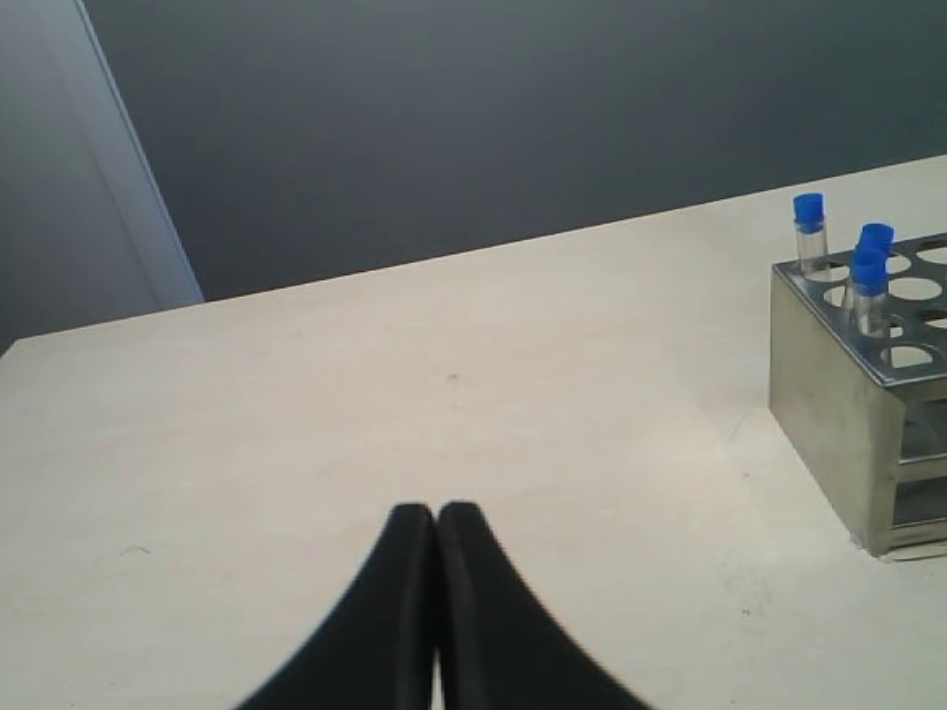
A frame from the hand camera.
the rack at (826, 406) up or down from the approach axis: down
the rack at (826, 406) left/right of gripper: right
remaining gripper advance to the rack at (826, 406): 23.2cm
